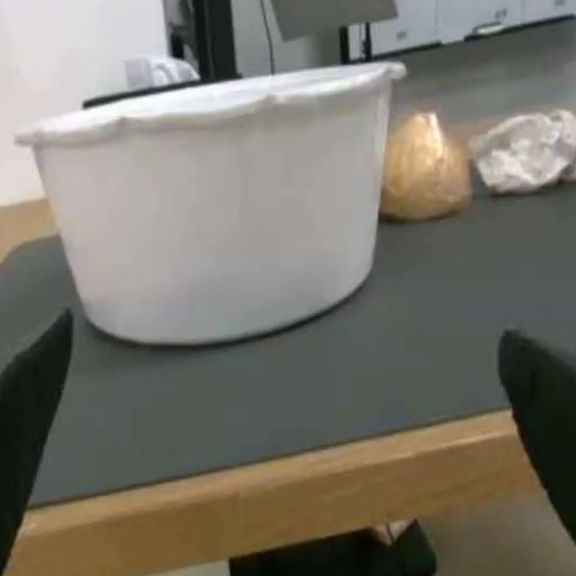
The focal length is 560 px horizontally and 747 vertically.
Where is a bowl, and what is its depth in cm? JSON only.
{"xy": [220, 214], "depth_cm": 25.6}
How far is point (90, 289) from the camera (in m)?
0.30
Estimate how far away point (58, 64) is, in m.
0.76
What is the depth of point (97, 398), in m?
0.26
